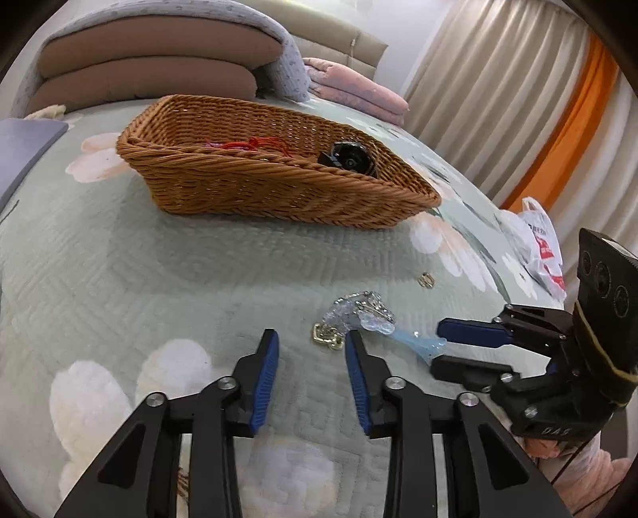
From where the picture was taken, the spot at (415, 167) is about 574 millimetres away.
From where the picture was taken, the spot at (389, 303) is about 185 millimetres away.
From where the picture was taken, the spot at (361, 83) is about 994 millimetres away.
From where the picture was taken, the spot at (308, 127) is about 282 millimetres away.
